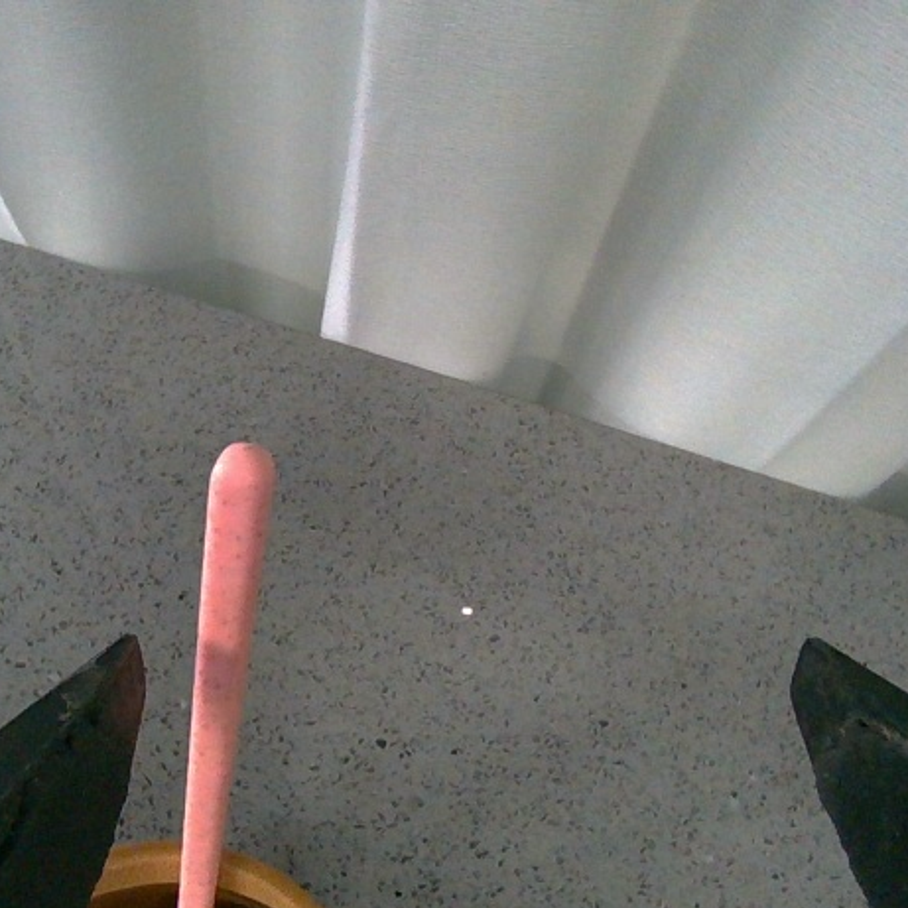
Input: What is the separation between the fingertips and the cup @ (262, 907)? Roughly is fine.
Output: 8 cm
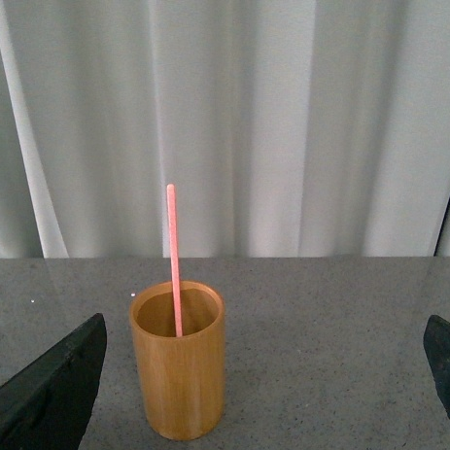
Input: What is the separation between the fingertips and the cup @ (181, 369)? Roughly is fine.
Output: 24 cm
